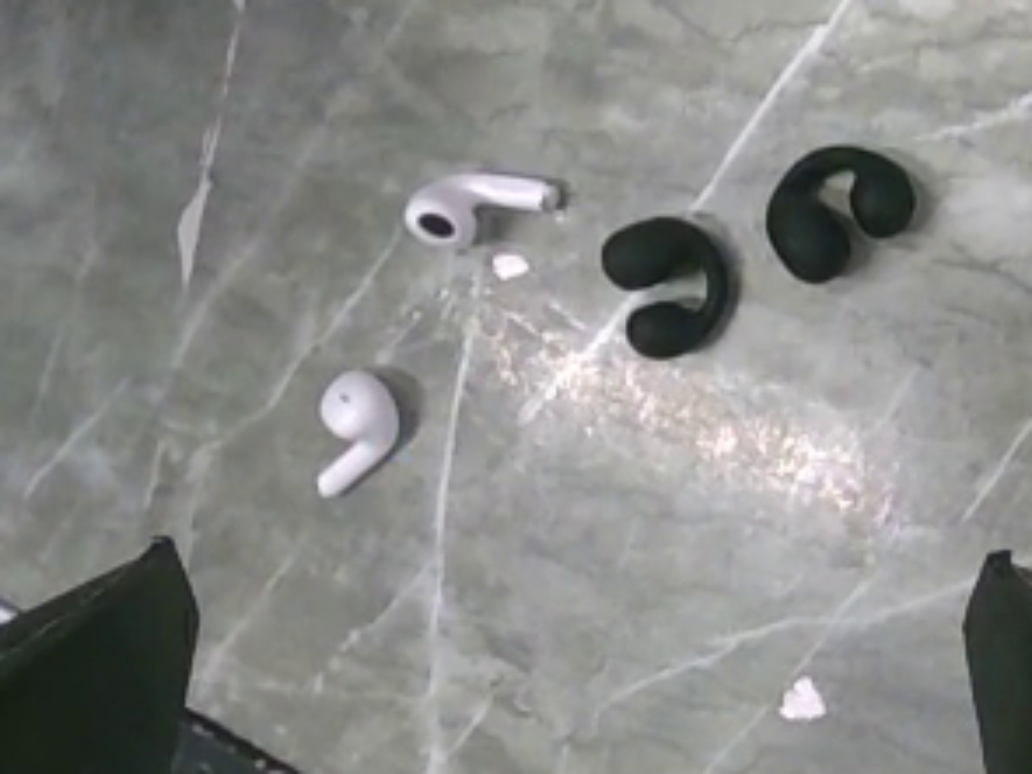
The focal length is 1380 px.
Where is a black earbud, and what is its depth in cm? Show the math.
Pixel: (813, 236)
Edges: (773, 247), (895, 166)
Apparent size = sqrt((895 - 773)^2 + (247 - 166)^2) = 146 px
Physical size ≈ 2.6 cm
Depth = focal length * physical size / apparent size = 1380 * 2.6 / 146 = 24.6 cm
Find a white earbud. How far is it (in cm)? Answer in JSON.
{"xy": [362, 411], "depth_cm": 29.6}
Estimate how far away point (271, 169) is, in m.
0.31
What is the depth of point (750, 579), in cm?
27.3
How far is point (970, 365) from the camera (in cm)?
24.9
